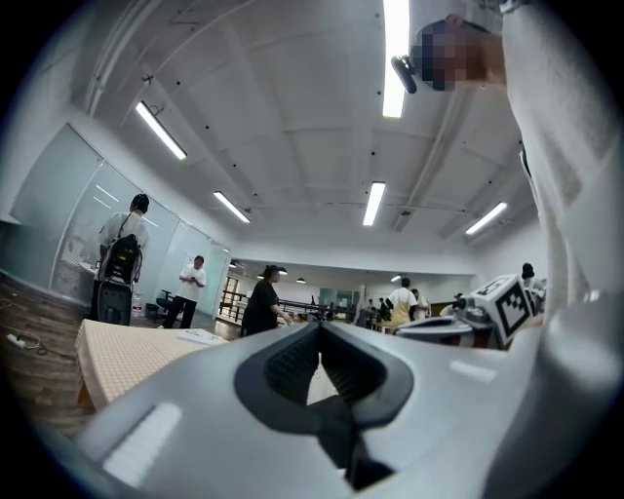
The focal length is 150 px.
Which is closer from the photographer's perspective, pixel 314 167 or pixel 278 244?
pixel 314 167

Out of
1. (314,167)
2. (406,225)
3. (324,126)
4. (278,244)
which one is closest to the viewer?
(324,126)

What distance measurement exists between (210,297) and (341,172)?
16.054 ft

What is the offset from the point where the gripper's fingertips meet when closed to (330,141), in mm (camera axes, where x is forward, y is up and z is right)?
(2176, 1964, 261)

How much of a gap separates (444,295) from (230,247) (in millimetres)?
8062

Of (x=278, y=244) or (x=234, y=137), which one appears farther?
(x=278, y=244)

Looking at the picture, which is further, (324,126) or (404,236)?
(404,236)

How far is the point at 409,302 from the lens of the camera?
2.435m

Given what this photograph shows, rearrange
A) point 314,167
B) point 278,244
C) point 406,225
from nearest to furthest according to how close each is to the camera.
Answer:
point 314,167 < point 406,225 < point 278,244

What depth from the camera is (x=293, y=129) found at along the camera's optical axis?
2102 mm

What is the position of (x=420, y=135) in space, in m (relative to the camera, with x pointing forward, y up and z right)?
(1.712, 1.815, 1.702)

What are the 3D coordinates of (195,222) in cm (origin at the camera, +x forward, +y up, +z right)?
(313.6, 65.9, -306.4)

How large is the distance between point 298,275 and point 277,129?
429.4 cm

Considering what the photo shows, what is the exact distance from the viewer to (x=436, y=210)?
2.453 m

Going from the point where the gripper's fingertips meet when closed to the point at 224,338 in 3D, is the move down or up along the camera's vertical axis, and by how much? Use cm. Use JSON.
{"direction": "down", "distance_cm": 179.7}

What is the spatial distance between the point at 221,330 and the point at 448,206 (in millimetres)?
6312

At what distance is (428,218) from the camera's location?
3.445 meters

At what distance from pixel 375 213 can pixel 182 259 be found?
14.502ft

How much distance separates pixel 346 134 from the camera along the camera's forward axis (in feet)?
6.939

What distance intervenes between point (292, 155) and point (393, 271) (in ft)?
12.259

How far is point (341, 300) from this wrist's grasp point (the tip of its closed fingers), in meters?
4.827

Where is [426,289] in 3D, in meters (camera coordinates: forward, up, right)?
(4.756, -1.608, 4.292)

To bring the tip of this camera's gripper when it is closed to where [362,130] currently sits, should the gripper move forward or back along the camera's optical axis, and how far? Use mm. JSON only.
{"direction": "forward", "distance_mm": 1803}

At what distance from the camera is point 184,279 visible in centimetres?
213.0

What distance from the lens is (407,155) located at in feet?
7.069

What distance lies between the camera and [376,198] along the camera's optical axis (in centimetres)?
221.9

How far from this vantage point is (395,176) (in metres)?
2.660
